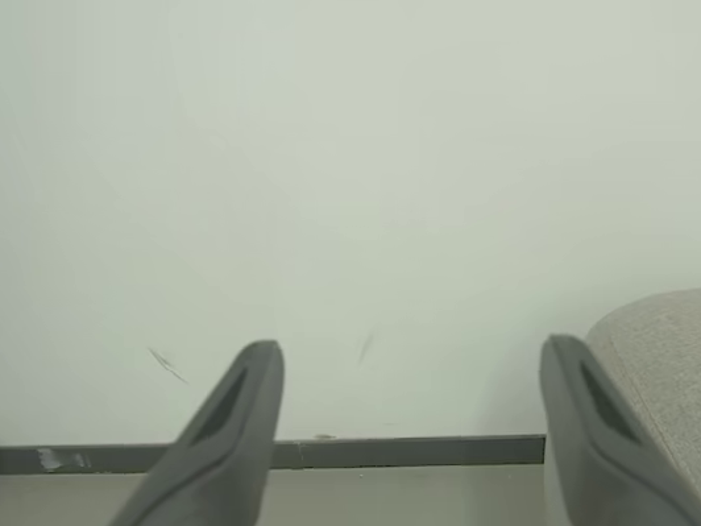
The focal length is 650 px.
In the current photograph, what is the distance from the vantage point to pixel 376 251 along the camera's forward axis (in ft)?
2.496

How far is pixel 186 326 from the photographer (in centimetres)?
82.9

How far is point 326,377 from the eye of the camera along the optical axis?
839mm

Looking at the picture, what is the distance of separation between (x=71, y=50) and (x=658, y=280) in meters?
0.683

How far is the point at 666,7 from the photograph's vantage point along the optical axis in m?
0.625

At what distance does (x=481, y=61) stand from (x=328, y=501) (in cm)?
55.3

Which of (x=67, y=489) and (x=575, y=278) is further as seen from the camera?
(x=67, y=489)

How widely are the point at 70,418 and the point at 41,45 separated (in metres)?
0.488

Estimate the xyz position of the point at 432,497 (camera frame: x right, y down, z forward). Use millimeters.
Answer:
(105, 299, 804)

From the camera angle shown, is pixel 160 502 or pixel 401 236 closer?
pixel 160 502

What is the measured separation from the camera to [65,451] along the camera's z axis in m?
0.928

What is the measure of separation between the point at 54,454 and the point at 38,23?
0.578 metres

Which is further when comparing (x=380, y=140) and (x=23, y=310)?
(x=23, y=310)

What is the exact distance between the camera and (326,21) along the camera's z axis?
67.0 centimetres

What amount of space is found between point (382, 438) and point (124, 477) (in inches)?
14.80

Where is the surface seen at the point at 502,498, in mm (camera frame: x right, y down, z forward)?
(191, 297, 791)

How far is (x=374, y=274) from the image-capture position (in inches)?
30.47

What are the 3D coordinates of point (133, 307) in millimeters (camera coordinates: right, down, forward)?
(-271, 57, 826)

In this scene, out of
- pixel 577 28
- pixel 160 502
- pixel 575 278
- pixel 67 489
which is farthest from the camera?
pixel 67 489

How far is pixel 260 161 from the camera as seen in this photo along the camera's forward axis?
0.735 meters

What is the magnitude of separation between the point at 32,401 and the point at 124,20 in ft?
1.727

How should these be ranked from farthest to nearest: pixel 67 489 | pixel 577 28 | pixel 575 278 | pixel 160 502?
1. pixel 67 489
2. pixel 575 278
3. pixel 577 28
4. pixel 160 502

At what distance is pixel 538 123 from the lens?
2.242 ft
